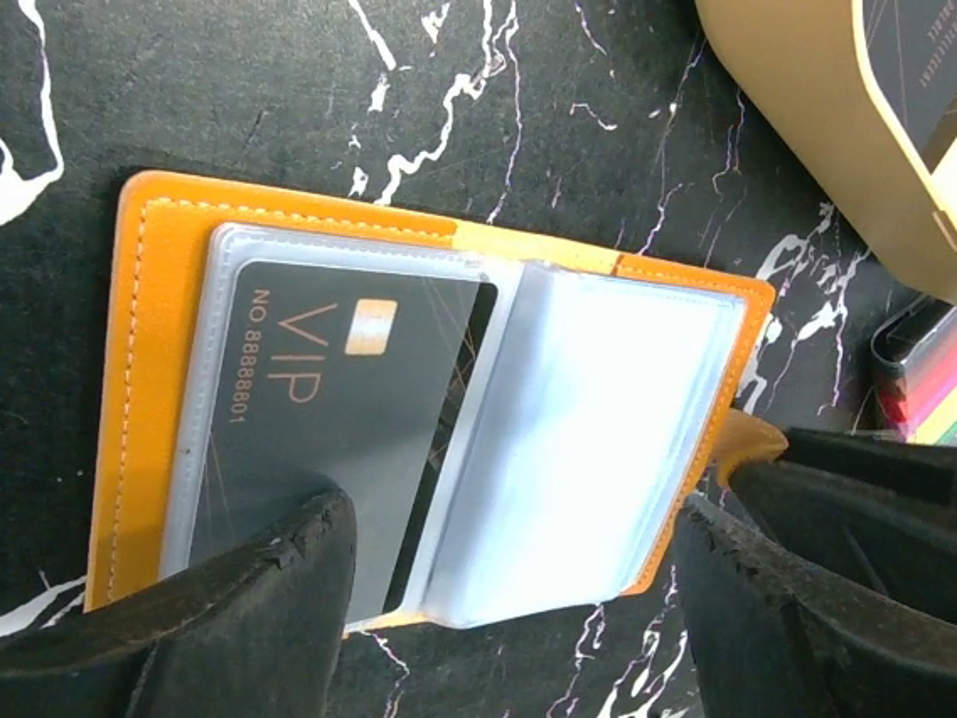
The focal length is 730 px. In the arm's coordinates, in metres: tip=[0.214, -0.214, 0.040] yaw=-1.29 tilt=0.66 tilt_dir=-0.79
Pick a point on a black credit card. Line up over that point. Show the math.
Black credit card: at (352, 341)
Going straight down, the gripper lands at: (462, 452)
Offset right in the image ≈ -0.023 m
Offset up in the image ≈ 0.034 m
Image right, in the arm's axes = (cos(yaw), sin(yaw)) = (cos(-1.29), sin(-1.29)) = (0.277, -0.961)
Image up, in the arm's axes = (-sin(yaw), cos(yaw)) = (0.961, 0.277)
Move = offset right × image right + offset up × image up = -0.023 × (0.277, -0.961) + 0.034 × (0.961, 0.277) = (0.026, 0.032) m
Target = tip + move = (0.214, -0.214) + (0.026, 0.032) = (0.240, -0.182) m
Length of the move = √(0.026² + 0.032²) = 0.041 m
Lined up before the move (within 0.02 m)? 0.041 ≥ 0.02, so no
